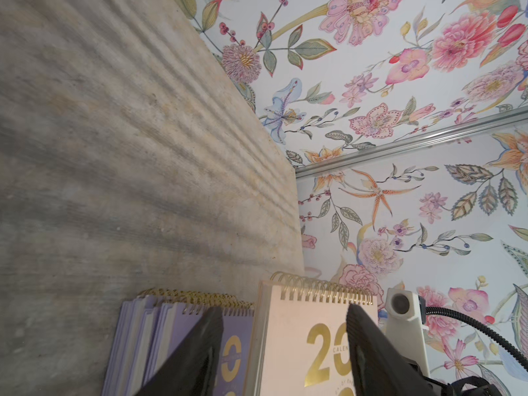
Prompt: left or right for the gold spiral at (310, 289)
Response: right

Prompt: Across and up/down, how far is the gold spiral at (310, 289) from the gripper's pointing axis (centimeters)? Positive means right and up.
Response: (1.9, -5.6)

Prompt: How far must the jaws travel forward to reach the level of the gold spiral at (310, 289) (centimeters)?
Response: 6.3

